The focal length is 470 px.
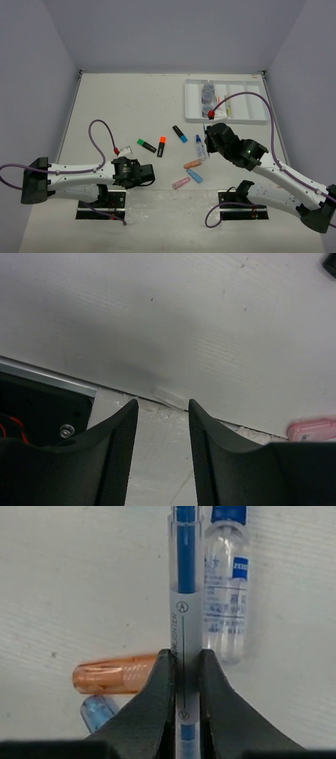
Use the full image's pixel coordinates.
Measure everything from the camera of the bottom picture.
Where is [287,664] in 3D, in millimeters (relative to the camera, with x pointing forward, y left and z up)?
(315, -81, -22)

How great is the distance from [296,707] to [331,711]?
23mm

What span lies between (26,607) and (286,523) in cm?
18.9

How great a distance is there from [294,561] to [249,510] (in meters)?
0.047

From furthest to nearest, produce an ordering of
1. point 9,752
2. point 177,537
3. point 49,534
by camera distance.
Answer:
point 49,534 → point 177,537 → point 9,752

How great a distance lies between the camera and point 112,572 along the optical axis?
32.7 cm

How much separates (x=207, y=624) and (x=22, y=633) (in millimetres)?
134

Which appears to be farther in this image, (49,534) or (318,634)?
(49,534)

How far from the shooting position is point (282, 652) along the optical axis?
315mm

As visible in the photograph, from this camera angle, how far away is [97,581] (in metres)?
0.329

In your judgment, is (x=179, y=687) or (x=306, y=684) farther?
(x=306, y=684)

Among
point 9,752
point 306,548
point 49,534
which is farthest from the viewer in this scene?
point 49,534

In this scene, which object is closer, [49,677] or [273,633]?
[273,633]

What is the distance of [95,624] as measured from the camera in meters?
0.331

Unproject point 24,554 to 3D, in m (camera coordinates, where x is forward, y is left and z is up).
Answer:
(0.335, 0.101, 0.055)

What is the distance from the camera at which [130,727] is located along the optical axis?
0.293 feet

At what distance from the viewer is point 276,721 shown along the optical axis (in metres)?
0.319

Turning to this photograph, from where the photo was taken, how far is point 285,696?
31.7 centimetres

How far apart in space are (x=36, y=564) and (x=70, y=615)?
0.044 m

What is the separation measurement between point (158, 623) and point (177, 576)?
0.648 feet

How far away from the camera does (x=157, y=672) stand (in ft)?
0.412

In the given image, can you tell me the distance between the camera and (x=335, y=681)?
12.28 inches

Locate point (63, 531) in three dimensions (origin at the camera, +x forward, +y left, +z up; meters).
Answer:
(0.330, 0.073, 0.071)
